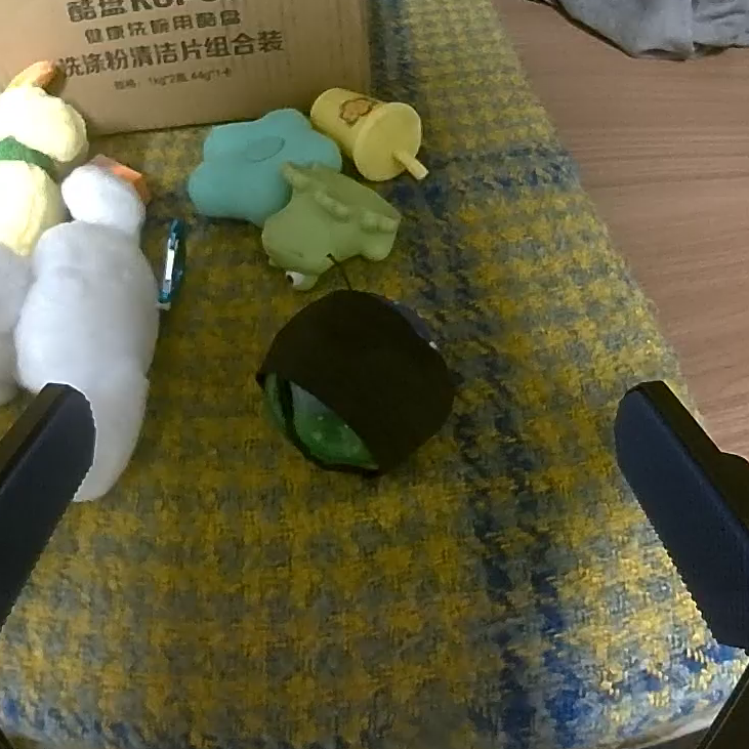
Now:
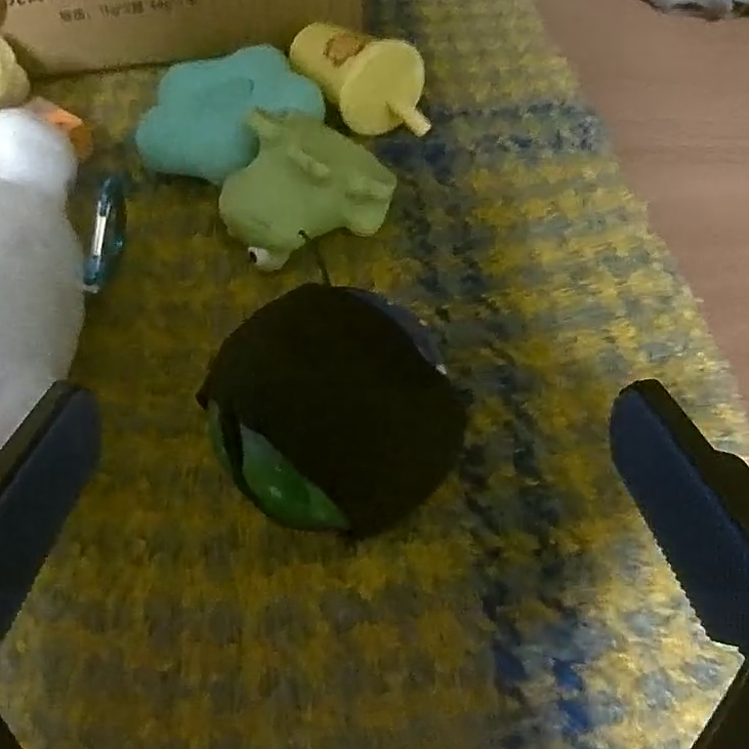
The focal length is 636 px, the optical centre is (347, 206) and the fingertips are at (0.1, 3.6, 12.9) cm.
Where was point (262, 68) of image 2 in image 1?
[290, 128]
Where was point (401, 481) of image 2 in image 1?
[412, 430]
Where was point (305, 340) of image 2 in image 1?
[338, 328]
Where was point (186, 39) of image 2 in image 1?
[223, 104]
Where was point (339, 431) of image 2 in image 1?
[365, 388]
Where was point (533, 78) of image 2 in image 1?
[514, 126]
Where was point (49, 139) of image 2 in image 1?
[122, 190]
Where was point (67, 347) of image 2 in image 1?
[149, 351]
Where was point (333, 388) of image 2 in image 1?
[360, 358]
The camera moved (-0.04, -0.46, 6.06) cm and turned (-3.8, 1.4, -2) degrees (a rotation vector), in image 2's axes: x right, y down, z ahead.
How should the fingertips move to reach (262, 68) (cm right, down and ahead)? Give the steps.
In image 1: (290, 128)
Lens distortion: small
With the camera's turn undone = (290, 128) rotated by (3.8, -1.4, 2) degrees = (277, 82)
Shift in x = 277 − 262 = 15 px
Pixels from centre = 277 − 347 = -70 px
Depth = (focal length × move right − pixels from centre × move ahead) / shift = (636 × (-0.04) − (-70) × 6.06) / 15 = (-25.44 − (-424.2)) / 15 = 398.76 / 15 = 26.6 cm
Right of the camera = (x − centre x) × depth / focal length = (262 − 347) × 26.6 / 636 = -3.6 cm
Down from the camera = (y − centre y) × depth / focal length = (68 − 206) × 26.6 / 636 = -5.8 cm
Offset = (right, down, depth) − fingertips = (-3.6, -5.8, 26.6) − (0.1, 3.6, 12.9) = (-3.7, -9.4, 13.7) cm
Would closing now pinch that exact spot? no
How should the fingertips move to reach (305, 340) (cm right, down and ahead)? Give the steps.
In image 1: (338, 328)
Lens distortion: small
With the camera's turn undone = (338, 328) rotated by (3.8, -1.4, 2) degrees = (319, 284)
Shift in y = 284 − 340 = -56 px
Pixels from centre = 284 − 206 = 78 px
Depth = (focal length × move down − pixels from centre × move ahead) / shift = (636 × (-0.46) − 78 × 6.06) / (-56) = (-292.56 − 472.68) / (-56) = -765.24 / (-56) = 13.7 cm
Right of the camera = (x − centre x) × depth / focal length = (305 − 347) × 13.7 / 636 = -0.9 cm
Down from the camera = (y − centre y) × depth / focal length = (340 − 206) × 13.7 / 636 = 2.9 cm
Offset = (right, down, depth) − fingertips = (-0.9, 2.9, 13.7) − (0.1, 3.6, 12.9) = (-1.0, -0.7, 0.8) cm
Would closing now pinch that exact spot? maybe
